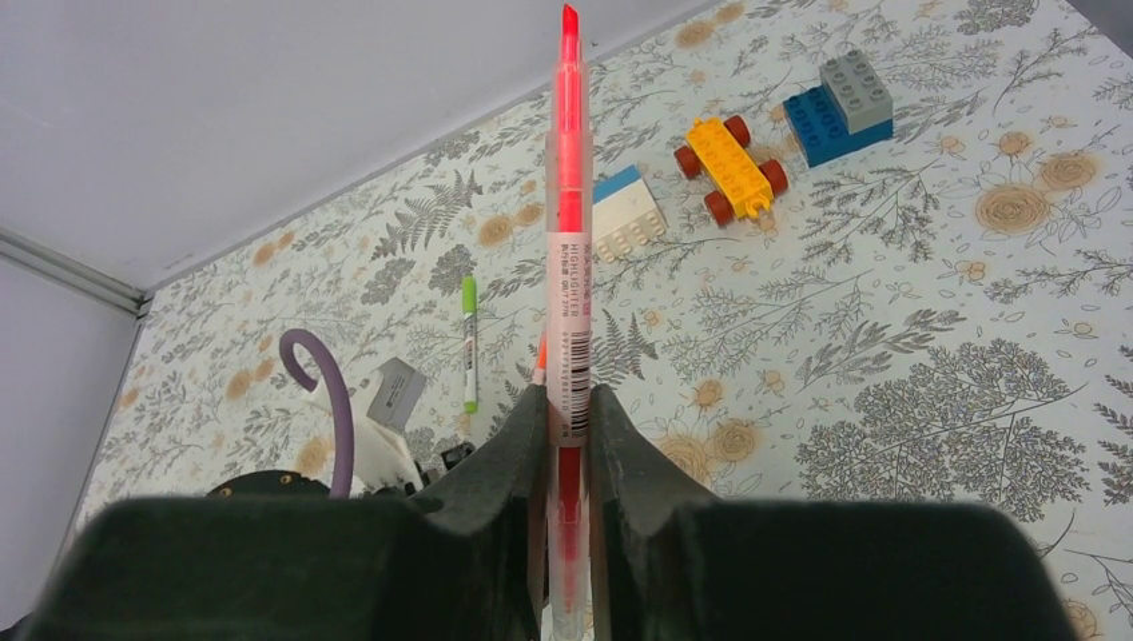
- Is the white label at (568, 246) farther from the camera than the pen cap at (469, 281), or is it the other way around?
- the pen cap
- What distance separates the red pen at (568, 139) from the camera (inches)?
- 4.7 in
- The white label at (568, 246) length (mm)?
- 47 mm
